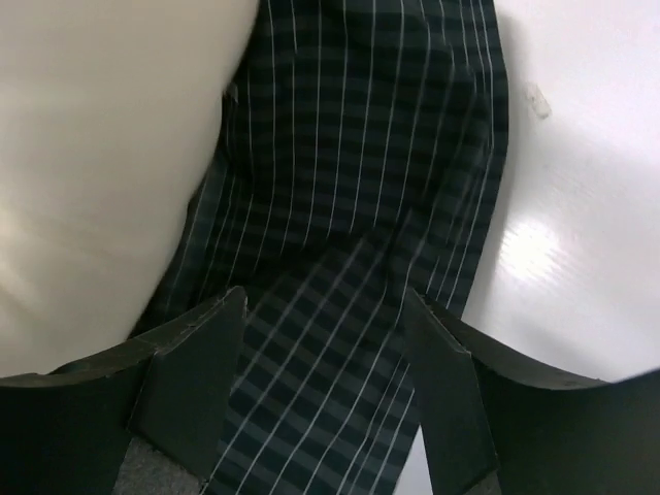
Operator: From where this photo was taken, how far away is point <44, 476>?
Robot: 5.4 cm
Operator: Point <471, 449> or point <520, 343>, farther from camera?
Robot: Point <520, 343>
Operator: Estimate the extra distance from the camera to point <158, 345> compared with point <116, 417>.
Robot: 2.5 cm
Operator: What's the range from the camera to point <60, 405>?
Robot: 5.2 cm
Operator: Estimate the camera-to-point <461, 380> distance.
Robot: 8.1 cm
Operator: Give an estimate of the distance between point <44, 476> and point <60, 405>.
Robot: 1.1 cm
